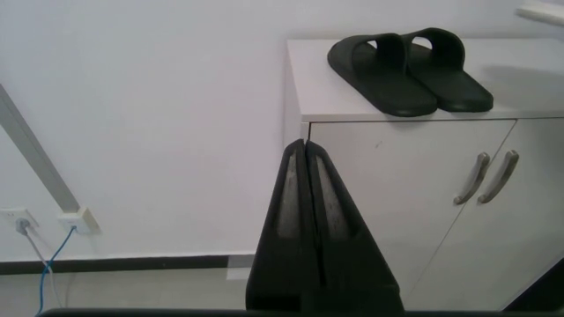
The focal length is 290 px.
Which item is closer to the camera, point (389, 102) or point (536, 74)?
point (389, 102)

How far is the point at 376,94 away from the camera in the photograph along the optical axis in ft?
0.930

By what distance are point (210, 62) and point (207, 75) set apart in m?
0.022

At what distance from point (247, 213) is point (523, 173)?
0.545m

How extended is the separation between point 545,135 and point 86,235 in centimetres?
92.5

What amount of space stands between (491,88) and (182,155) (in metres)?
0.528

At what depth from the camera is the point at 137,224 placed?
2.374 ft

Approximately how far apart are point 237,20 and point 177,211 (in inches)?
18.22

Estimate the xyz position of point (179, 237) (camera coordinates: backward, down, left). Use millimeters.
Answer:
(-764, 199, 258)

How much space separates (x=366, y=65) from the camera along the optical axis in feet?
1.101

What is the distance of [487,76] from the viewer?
36.4 centimetres

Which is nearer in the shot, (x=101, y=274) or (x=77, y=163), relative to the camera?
(x=77, y=163)

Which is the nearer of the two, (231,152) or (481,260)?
(481,260)

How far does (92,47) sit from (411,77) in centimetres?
48.1

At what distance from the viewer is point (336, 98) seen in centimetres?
29.8

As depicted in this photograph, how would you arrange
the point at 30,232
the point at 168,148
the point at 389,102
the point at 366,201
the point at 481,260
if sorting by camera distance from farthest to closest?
the point at 30,232 > the point at 168,148 > the point at 481,260 > the point at 366,201 > the point at 389,102

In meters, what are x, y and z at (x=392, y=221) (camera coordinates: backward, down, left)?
(-0.386, 0.080, -0.157)

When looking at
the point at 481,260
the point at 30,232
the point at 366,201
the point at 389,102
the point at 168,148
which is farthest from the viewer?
the point at 30,232

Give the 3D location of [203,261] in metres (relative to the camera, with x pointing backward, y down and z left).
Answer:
(-0.824, 0.283, 0.210)

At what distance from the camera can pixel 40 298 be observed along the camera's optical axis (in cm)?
77.3

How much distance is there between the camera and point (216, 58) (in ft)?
1.587

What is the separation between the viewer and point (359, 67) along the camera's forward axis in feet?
1.084

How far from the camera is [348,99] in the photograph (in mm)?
295
